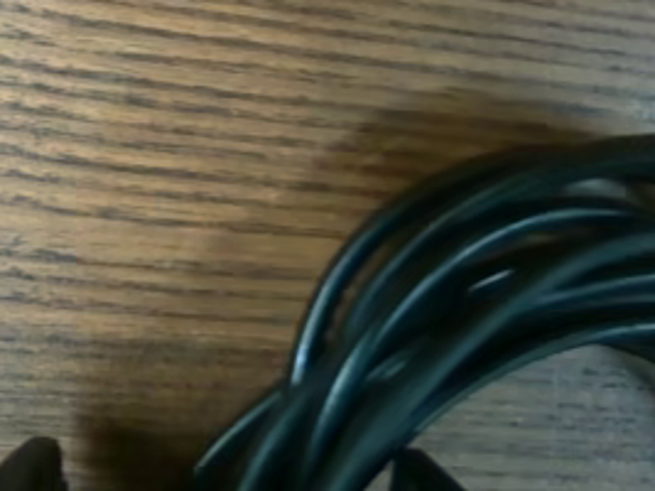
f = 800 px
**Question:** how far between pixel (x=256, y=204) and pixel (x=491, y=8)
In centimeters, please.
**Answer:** Roughly 4.0 centimeters.

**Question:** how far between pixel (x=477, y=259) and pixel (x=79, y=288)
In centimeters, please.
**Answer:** Roughly 4.9 centimeters.

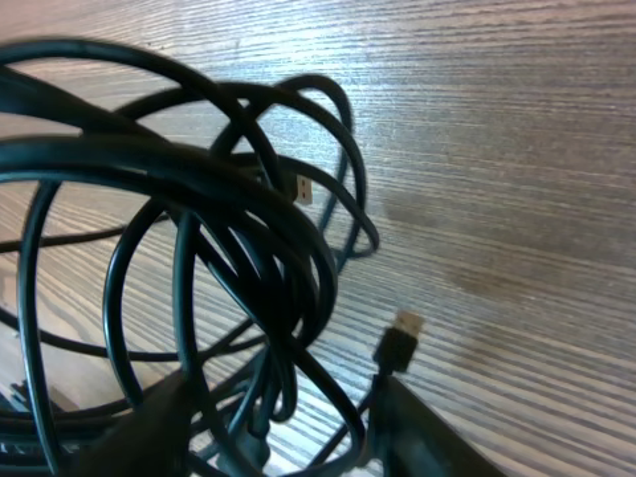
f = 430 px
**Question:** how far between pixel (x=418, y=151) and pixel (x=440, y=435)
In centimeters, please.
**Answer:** Roughly 15.9 centimeters.

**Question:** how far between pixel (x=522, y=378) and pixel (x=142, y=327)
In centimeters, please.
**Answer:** Roughly 28.4 centimeters.

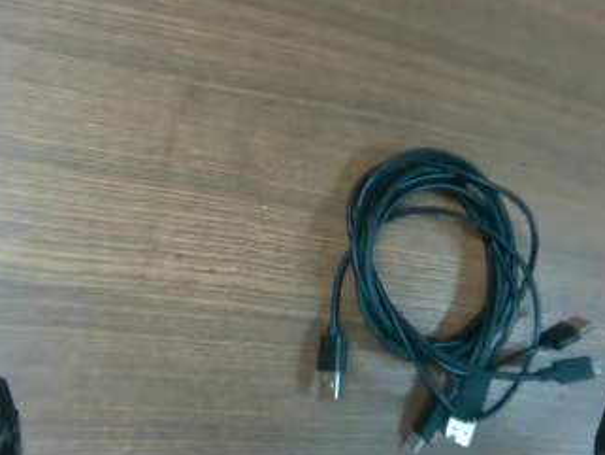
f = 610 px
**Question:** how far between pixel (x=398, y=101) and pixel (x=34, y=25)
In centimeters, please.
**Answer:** Roughly 18.5 centimeters.

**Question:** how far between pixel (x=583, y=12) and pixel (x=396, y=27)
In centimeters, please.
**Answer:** Roughly 14.7 centimeters.

